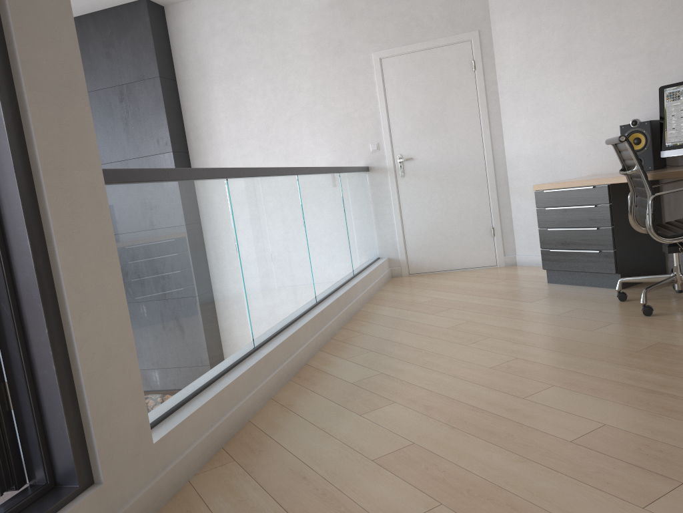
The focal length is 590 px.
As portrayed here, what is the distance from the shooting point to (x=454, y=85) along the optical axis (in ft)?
17.6

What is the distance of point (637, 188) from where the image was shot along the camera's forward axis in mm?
3488

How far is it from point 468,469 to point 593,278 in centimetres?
268

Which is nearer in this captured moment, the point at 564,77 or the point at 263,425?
the point at 263,425

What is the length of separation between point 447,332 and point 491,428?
4.55 ft

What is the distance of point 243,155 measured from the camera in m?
6.02

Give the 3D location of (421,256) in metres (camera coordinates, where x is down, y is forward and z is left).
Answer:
(0.00, 5.69, -0.77)

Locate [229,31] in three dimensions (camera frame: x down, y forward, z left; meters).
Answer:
(-2.23, 5.87, 1.11)

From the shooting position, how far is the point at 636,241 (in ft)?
13.1

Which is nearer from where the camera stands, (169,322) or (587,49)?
(169,322)

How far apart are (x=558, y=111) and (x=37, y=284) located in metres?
4.28

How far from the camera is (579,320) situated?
3.34 meters

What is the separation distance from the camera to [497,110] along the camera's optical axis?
531 cm

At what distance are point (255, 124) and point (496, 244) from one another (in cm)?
264

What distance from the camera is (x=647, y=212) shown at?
10.4ft

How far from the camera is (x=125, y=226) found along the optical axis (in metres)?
2.04

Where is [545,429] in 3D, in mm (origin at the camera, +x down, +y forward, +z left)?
(600, 2059, -712)

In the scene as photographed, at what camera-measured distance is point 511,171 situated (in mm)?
5321

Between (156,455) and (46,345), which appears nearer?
(46,345)

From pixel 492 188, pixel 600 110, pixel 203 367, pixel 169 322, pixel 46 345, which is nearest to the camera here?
pixel 46 345

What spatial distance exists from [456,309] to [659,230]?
1.33 meters

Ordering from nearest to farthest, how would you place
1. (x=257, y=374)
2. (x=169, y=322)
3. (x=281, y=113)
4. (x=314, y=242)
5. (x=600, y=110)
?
1. (x=169, y=322)
2. (x=257, y=374)
3. (x=314, y=242)
4. (x=600, y=110)
5. (x=281, y=113)

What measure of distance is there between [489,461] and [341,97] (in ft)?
14.4
